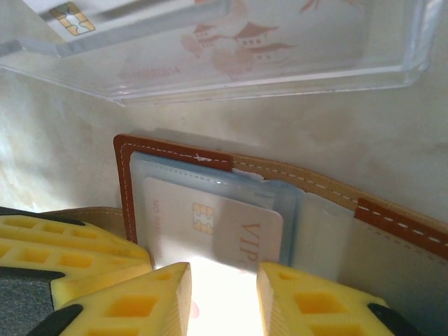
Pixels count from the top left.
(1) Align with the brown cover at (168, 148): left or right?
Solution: Left.
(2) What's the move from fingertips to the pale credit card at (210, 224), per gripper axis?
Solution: 0.005 m left, 0.013 m up and 0.011 m forward.
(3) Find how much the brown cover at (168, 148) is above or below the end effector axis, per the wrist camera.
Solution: 0.034 m up.
